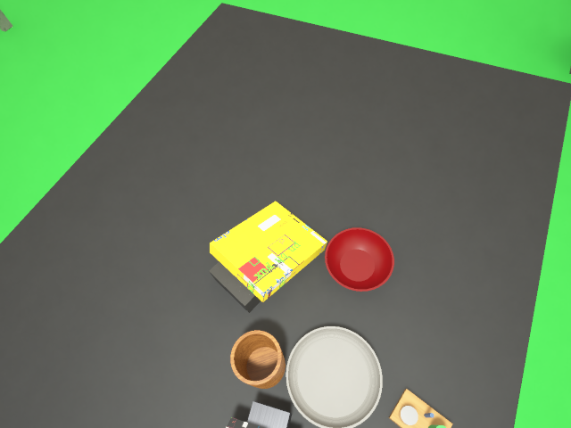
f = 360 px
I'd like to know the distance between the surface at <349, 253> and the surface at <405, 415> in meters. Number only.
0.246

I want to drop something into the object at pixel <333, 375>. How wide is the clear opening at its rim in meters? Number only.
0.127

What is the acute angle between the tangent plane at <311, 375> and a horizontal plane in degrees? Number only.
0

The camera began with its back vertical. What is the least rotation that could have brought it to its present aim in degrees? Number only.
60

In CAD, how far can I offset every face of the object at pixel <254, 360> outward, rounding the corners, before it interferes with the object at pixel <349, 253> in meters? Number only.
0.130

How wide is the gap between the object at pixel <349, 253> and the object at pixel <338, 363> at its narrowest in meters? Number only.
0.058

